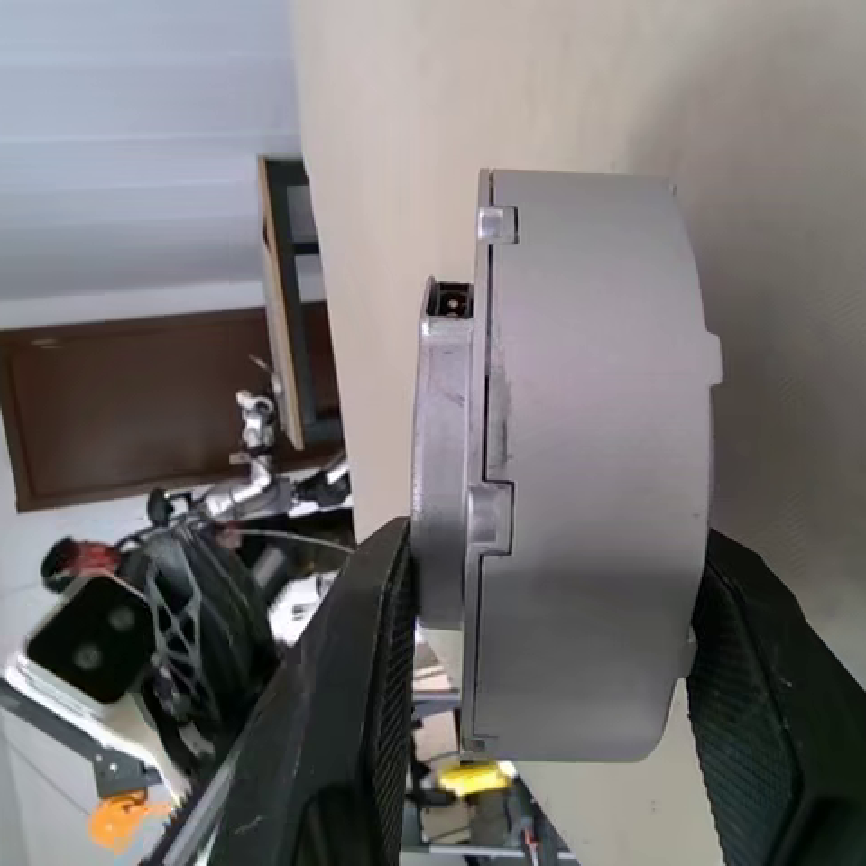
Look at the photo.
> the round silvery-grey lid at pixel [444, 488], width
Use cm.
3.5 cm.
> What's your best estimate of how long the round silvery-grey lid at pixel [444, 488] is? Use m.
0.075 m.
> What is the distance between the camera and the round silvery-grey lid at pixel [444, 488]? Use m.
0.086 m.
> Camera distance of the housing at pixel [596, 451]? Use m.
0.073 m.
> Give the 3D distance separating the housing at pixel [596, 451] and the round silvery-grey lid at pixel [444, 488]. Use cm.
2.1 cm.
